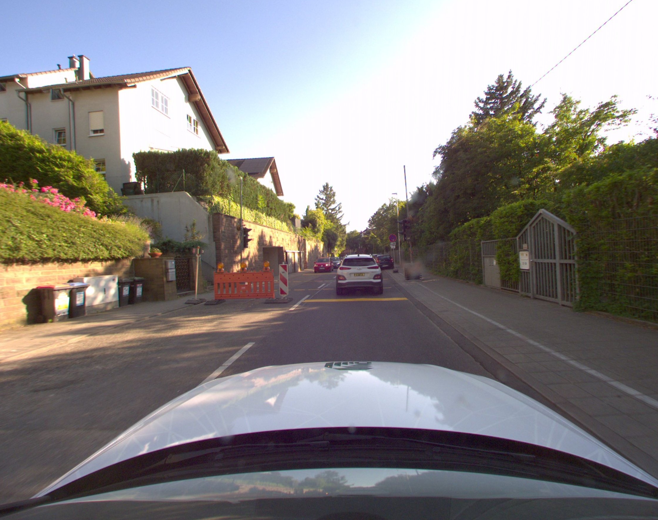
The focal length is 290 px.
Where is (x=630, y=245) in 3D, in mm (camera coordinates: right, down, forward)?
(5819, -279, 5203)

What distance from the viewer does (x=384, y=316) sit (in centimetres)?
706

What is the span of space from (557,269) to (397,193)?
93.3 feet

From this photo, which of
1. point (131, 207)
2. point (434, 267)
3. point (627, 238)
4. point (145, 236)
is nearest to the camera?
point (627, 238)

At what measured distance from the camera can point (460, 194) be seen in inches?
607

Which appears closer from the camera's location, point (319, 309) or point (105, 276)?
point (319, 309)

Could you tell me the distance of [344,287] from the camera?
10452mm

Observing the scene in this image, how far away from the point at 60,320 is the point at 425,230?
20477 millimetres

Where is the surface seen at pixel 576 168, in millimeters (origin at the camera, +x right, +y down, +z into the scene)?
(9426, -3403, 10285)

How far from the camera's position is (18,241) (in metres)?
7.06

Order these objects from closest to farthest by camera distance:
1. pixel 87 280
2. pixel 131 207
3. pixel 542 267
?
pixel 542 267
pixel 87 280
pixel 131 207

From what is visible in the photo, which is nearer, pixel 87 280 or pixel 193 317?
pixel 193 317

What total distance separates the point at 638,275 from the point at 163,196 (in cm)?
1821

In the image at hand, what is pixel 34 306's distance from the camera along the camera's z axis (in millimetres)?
7723

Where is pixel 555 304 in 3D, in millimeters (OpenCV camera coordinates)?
(5472, 1068, 6636)

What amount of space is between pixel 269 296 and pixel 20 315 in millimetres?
6065

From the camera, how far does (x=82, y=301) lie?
8.41 metres

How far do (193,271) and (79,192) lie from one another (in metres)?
6.00

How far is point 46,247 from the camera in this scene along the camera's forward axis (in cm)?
767

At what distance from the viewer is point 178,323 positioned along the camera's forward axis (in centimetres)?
711

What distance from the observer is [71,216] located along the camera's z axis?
349 inches

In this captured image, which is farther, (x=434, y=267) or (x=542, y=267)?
(x=434, y=267)

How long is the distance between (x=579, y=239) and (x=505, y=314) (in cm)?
226
